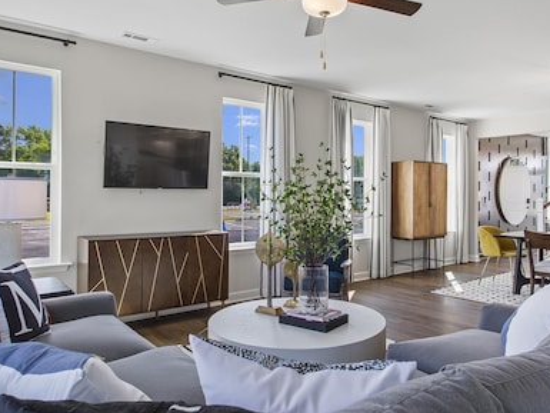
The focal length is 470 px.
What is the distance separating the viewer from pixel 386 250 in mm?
6903

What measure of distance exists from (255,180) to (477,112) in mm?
4153

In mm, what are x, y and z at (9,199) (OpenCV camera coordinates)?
(-1685, -49, 3138)

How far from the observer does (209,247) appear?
480cm

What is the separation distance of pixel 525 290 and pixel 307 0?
16.1 feet

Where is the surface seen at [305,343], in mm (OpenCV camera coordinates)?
(150, 662, 2305)

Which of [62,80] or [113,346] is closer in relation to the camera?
[113,346]

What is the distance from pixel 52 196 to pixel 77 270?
696mm

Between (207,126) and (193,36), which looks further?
(207,126)

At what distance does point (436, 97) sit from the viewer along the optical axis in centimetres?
651

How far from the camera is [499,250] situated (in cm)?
594

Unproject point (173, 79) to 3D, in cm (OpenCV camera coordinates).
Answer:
(-103, -131, 491)

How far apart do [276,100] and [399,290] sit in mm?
2810

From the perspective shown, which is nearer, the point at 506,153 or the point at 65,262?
the point at 65,262

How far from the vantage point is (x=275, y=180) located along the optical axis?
5533mm

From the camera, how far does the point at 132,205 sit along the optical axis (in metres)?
4.71

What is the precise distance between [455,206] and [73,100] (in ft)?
20.7

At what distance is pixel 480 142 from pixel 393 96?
3.27 metres

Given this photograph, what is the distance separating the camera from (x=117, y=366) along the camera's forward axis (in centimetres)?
211

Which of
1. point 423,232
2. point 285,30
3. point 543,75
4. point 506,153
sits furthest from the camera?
point 506,153

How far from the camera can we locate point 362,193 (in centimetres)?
684

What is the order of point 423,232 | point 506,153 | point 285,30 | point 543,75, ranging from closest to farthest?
point 285,30 → point 543,75 → point 423,232 → point 506,153

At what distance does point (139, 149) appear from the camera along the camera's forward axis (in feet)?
15.3
